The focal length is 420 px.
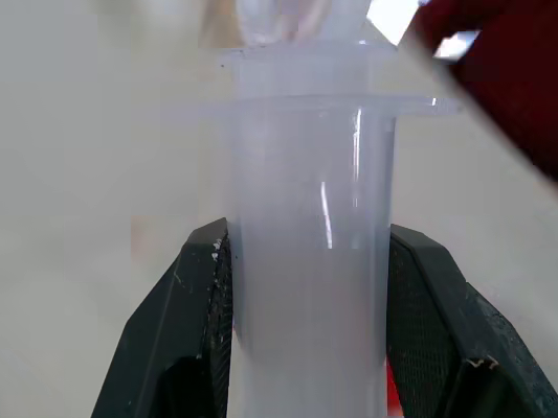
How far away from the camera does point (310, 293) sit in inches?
3.32

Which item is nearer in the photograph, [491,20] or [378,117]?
[378,117]

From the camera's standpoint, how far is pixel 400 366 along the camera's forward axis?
82 millimetres

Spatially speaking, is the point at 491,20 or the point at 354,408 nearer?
the point at 354,408

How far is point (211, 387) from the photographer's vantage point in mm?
63

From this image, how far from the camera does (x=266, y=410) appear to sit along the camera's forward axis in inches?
3.70

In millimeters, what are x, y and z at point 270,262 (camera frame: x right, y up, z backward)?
(-2, -11, -85)

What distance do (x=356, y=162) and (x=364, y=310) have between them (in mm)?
31

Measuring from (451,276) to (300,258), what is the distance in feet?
0.09

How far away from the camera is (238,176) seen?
89 mm

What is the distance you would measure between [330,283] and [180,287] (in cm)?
3.1

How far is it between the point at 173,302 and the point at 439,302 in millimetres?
43

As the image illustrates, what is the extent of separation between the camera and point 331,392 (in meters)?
0.09

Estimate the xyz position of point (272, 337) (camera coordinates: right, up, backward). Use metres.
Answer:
(-0.001, -0.027, -0.088)

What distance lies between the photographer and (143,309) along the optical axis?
6.6 centimetres

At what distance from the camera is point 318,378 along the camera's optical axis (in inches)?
3.47

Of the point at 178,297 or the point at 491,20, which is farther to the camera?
the point at 491,20

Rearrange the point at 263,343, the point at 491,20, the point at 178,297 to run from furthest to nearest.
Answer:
the point at 491,20, the point at 263,343, the point at 178,297

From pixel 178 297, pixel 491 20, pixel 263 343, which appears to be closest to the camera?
pixel 178 297

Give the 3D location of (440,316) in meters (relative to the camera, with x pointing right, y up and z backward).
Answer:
(0.025, -0.017, -0.064)

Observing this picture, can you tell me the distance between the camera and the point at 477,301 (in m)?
0.07

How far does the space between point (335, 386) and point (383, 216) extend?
38 mm

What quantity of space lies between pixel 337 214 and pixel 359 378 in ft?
0.12
